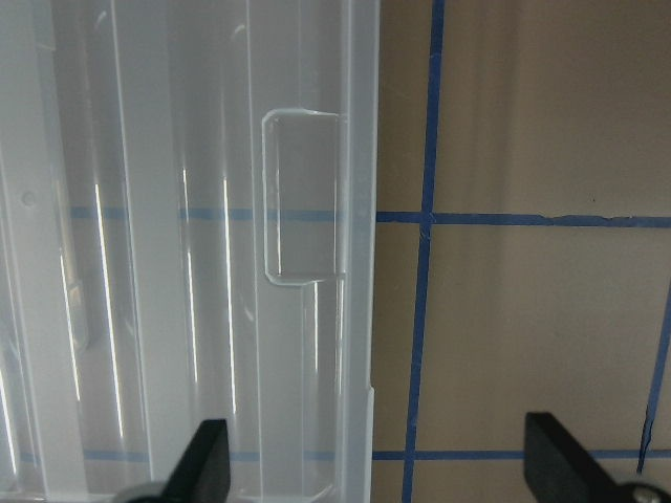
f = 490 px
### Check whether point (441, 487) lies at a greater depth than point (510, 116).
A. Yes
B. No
A.

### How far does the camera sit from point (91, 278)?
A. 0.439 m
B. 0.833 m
A.

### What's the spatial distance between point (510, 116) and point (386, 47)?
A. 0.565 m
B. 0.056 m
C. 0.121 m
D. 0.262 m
C.

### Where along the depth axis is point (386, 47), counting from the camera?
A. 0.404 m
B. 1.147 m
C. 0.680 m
A.

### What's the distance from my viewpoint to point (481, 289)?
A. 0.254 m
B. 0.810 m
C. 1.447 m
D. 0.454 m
D.

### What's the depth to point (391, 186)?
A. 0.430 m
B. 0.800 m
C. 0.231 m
A.

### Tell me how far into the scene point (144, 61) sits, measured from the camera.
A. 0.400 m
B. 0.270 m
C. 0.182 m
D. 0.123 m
A.

